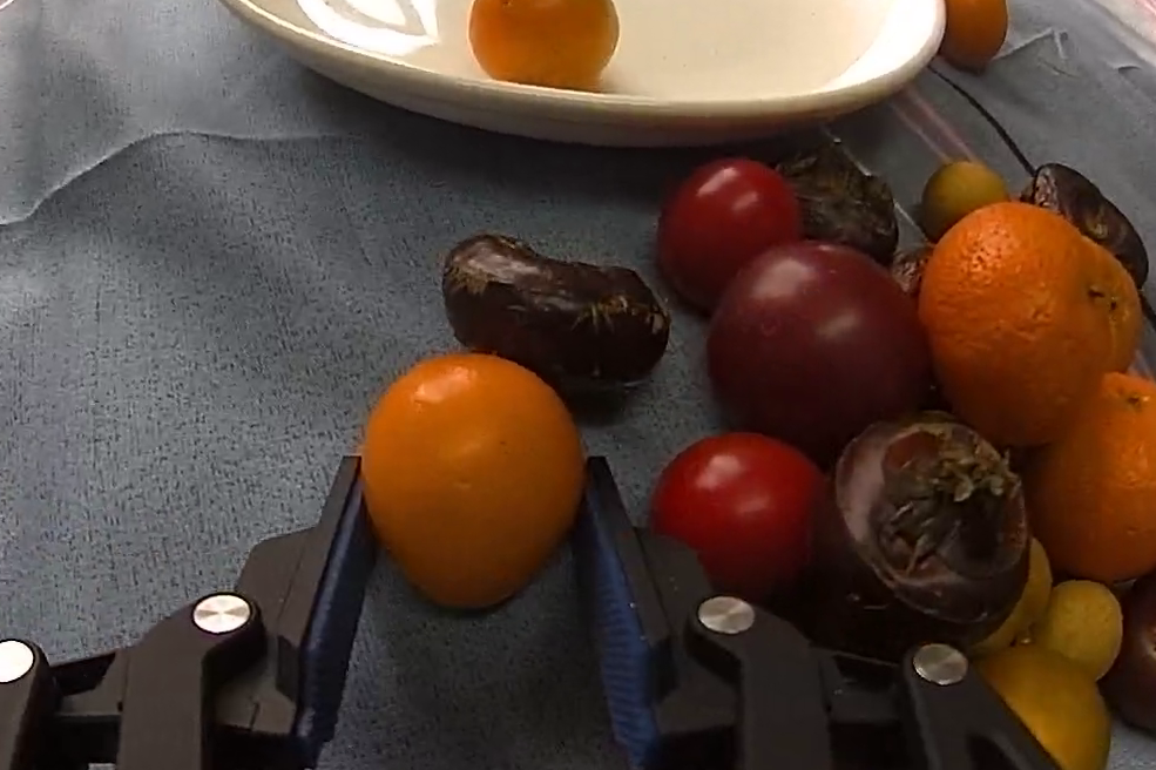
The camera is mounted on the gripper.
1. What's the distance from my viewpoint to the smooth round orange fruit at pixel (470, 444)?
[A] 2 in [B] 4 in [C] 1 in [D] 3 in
[B]
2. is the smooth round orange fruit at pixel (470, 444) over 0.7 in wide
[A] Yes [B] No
[A]
